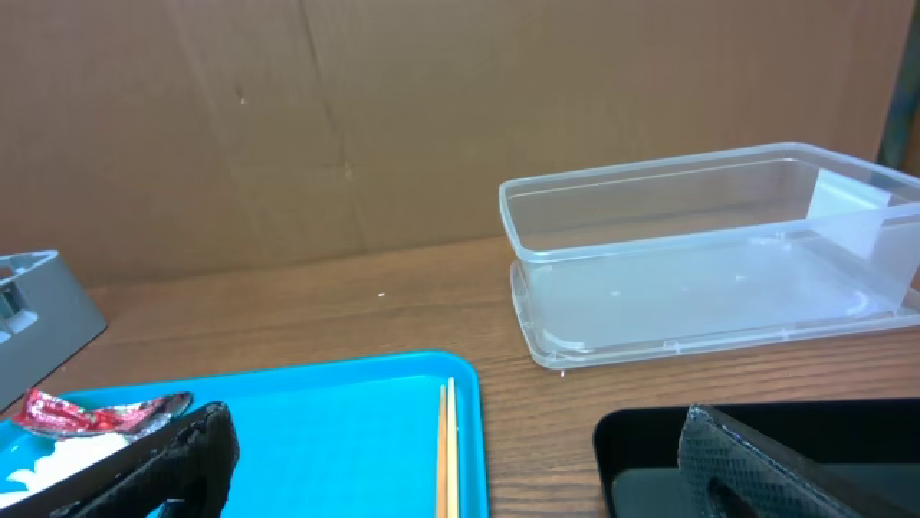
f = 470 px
**In standard image coordinates, is the x value of the red wrapper at (52,417) greater than half the image width?**
No.

**Looking through the wrist camera, on which side of the gripper would you find the red wrapper at (52,417): right or left?**
Left.

